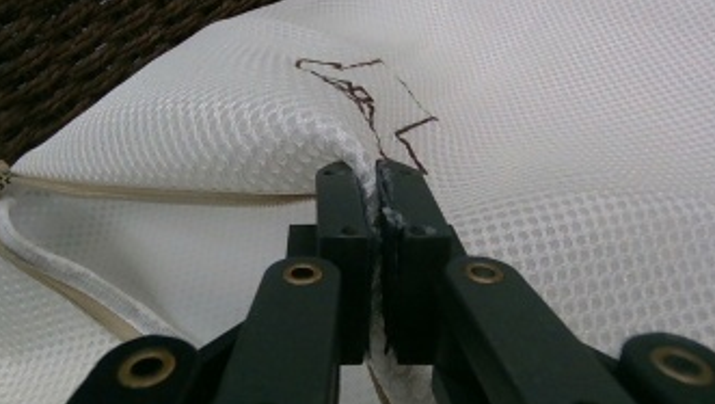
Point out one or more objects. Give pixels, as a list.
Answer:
- raised mesh (582,143)

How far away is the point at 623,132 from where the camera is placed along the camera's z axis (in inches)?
7.77

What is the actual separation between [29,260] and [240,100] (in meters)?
0.101

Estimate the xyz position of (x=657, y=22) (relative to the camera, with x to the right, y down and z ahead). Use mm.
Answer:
(148, -89, 234)

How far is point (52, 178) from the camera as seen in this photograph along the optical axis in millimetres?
161

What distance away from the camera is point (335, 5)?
11.41 inches

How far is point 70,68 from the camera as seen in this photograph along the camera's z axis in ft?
0.706

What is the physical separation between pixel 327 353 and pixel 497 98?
0.620ft

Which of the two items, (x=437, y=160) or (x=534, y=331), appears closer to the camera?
(x=534, y=331)

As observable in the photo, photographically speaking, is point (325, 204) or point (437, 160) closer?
point (325, 204)

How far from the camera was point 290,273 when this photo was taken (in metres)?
0.073

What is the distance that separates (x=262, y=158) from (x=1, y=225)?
0.114 metres

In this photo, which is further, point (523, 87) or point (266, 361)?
point (523, 87)

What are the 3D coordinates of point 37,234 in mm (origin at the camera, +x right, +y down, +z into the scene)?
(-118, 12, 168)

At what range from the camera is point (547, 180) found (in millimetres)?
186

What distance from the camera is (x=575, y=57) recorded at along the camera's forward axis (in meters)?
0.230

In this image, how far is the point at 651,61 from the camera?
0.723ft

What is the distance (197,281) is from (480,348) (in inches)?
5.10
